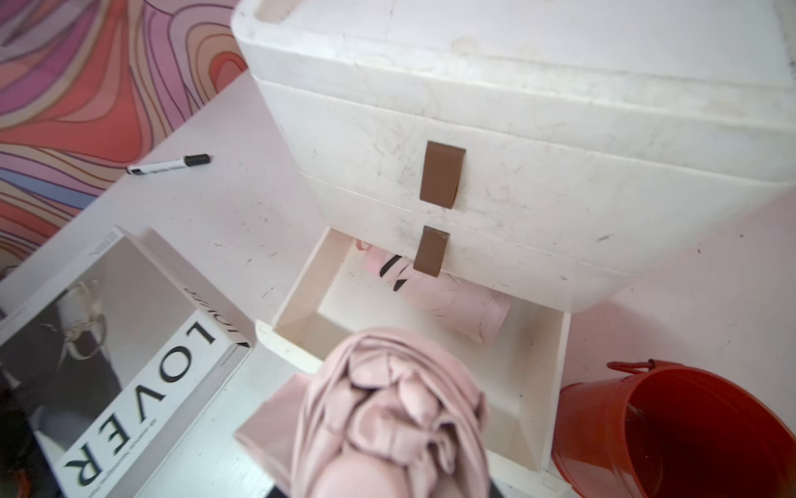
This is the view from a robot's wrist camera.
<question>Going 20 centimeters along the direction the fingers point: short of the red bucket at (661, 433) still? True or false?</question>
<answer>false</answer>
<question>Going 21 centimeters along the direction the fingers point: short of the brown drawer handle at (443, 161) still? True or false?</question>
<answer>false</answer>
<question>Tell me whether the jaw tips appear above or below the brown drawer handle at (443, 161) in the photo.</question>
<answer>below</answer>
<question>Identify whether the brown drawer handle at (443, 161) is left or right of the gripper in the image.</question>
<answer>right</answer>
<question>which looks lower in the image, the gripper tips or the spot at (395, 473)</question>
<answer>the spot at (395, 473)</answer>
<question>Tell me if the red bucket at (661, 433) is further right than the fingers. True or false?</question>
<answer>true</answer>
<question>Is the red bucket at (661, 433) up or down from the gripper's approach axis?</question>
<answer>down</answer>
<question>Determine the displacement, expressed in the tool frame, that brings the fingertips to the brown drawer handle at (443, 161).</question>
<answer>right by 3.0 centimeters, up by 6.0 centimeters, forward by 9.0 centimeters</answer>
